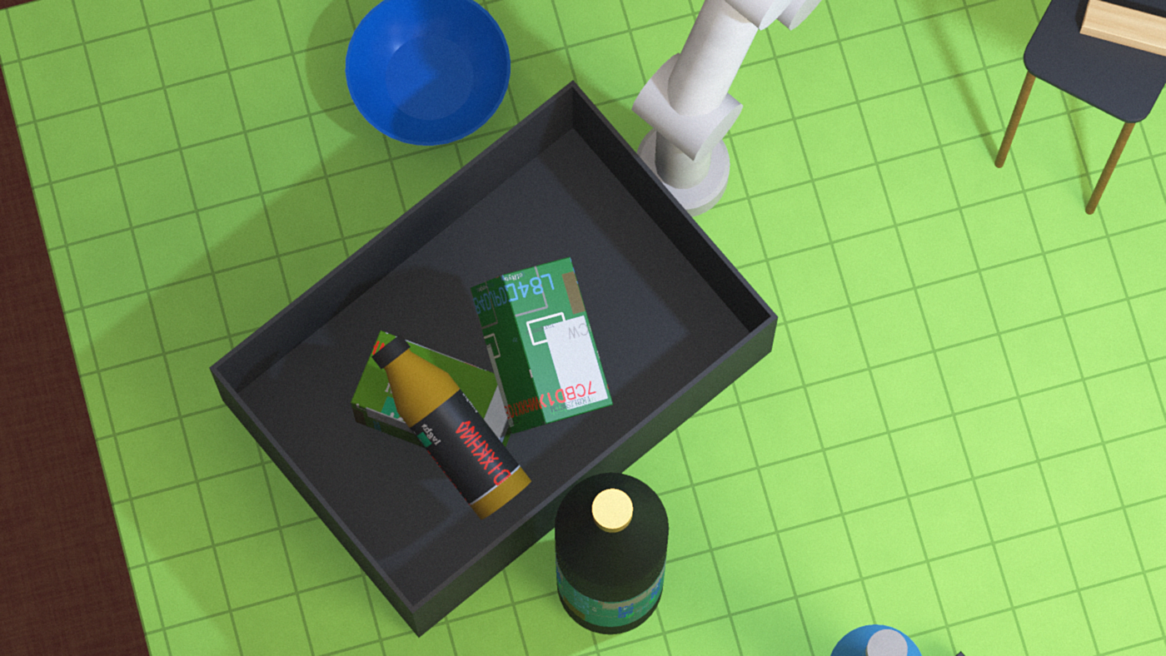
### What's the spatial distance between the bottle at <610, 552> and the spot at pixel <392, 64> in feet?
1.9 ft

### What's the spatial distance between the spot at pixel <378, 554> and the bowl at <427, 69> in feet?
1.4 ft

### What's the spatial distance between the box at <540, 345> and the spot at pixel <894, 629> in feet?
1.2 ft

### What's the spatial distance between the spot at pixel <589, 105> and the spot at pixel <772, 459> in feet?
1.1 ft

